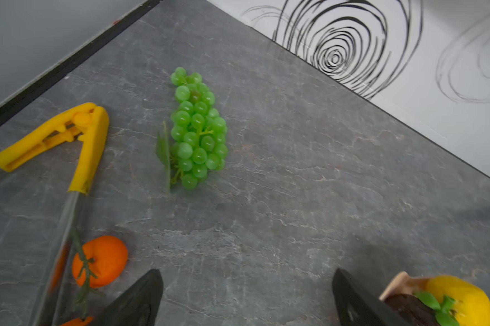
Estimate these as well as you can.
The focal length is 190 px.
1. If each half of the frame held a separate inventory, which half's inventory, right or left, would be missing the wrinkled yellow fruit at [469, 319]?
left
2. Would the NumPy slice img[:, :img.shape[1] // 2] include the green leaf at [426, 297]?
no
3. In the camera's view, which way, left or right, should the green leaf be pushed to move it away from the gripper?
right
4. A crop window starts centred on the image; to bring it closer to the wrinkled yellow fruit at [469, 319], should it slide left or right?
right
